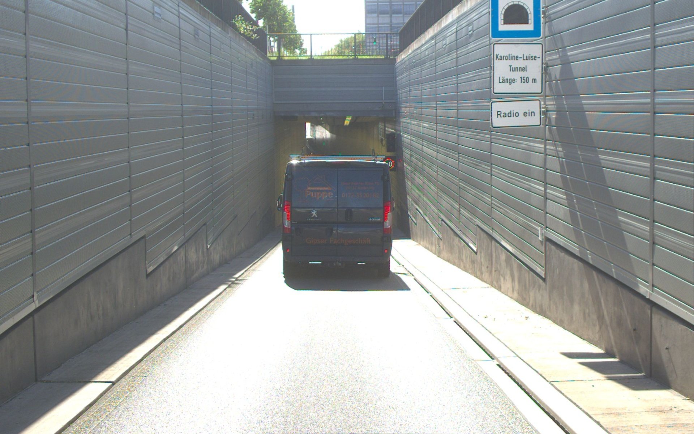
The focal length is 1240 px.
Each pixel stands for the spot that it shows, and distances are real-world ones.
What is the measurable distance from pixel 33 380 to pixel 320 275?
14213mm

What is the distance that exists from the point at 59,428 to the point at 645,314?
4.95 meters

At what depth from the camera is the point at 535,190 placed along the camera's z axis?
632 inches

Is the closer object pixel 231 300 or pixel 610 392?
pixel 610 392

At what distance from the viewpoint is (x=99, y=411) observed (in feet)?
28.7

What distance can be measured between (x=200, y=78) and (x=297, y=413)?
12.6m

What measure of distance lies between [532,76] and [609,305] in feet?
11.8

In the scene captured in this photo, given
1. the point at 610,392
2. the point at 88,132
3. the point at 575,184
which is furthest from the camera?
the point at 575,184

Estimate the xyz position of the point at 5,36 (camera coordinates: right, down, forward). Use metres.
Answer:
(-2.38, -1.23, 8.69)

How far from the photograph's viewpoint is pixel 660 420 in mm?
8311

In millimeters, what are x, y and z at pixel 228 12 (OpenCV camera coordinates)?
(-2669, -4561, 28434)

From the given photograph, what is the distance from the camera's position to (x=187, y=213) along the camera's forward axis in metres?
18.7

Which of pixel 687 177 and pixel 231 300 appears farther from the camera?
pixel 231 300

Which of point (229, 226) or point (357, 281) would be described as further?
point (229, 226)

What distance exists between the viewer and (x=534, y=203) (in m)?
16.2

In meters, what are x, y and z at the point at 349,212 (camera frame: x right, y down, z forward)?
(0.09, -0.01, 21.99)

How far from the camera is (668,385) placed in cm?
963

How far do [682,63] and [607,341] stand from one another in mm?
3577

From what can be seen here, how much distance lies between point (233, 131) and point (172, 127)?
9.64 metres

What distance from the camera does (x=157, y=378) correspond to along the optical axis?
10467 millimetres

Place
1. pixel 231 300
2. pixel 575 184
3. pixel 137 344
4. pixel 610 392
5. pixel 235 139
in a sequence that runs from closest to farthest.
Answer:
pixel 610 392
pixel 137 344
pixel 575 184
pixel 231 300
pixel 235 139

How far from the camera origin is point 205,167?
21120 mm

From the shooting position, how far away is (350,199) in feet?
72.1
